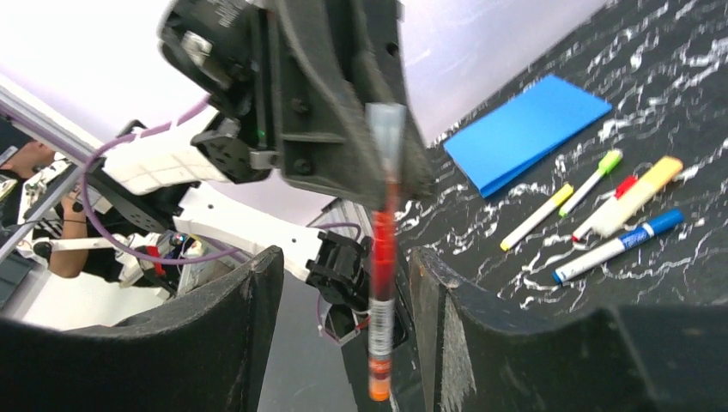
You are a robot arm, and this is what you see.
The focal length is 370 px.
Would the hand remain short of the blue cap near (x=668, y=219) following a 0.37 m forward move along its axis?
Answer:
no
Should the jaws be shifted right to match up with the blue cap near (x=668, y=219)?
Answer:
yes
